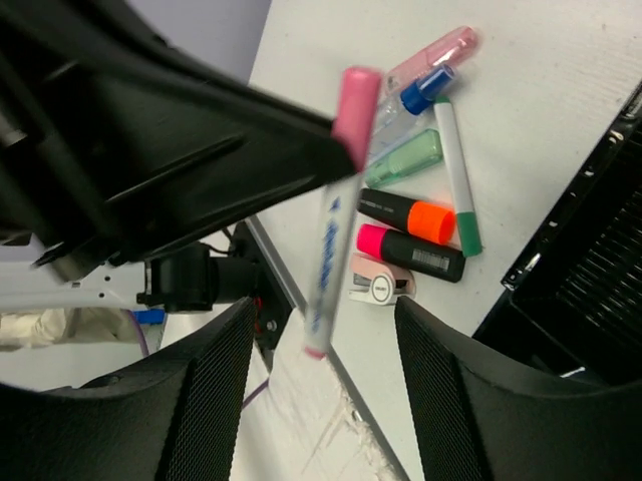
**Question:** If the pink highlighter seen at (x=457, y=44) slid sideways at a constant speed, which way, left or right, would get it out of the photo later?
**Answer:** left

**Question:** If fog creeps into the image from the bottom edge, which of the orange highlighter seen at (x=426, y=220) or the pink highlighter seen at (x=457, y=44) is swallowed first?
**Answer:** the orange highlighter

**Question:** If you stood where the camera is, facing the same way, which way, right or left, would you turn your head to look straight at the pink highlighter seen at (x=457, y=44)?
**Answer:** right

